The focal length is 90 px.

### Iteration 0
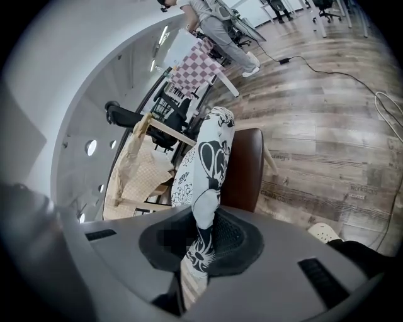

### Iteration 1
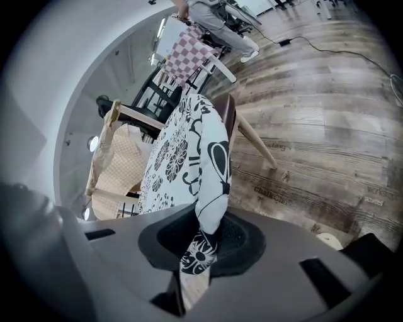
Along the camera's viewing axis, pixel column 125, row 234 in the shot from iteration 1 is 4.0 cm out.
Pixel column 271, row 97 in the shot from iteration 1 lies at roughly 49.8 cm from the camera.
